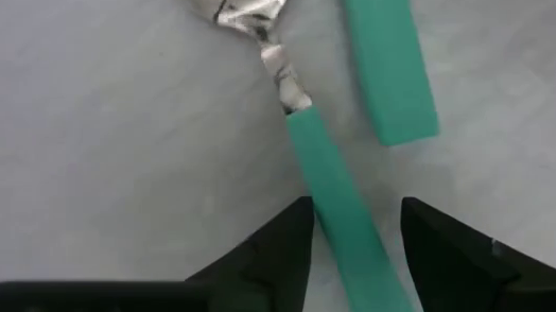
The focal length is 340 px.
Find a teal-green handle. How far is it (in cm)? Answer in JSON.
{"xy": [382, 310], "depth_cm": 10.4}
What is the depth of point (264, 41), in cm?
10.1
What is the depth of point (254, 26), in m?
0.099
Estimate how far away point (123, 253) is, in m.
0.104
